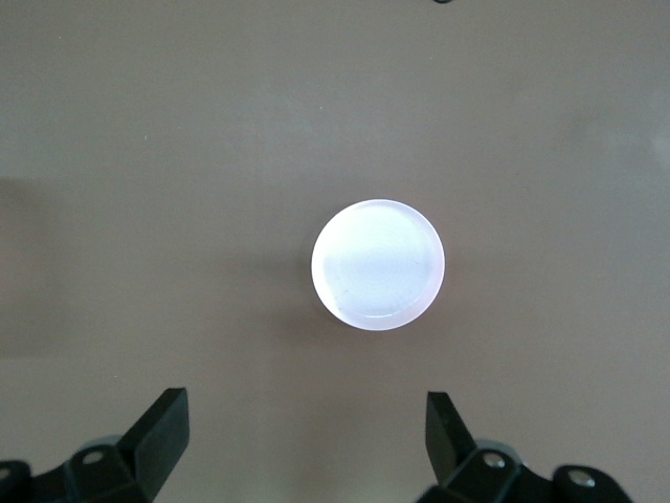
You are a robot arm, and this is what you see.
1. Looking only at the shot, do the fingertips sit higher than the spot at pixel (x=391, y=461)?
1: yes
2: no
1
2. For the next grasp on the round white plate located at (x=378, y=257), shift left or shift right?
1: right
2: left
1
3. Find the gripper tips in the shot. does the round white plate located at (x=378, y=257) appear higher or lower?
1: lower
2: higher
2
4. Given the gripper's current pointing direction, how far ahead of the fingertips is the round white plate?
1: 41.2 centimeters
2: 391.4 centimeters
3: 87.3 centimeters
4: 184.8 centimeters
1
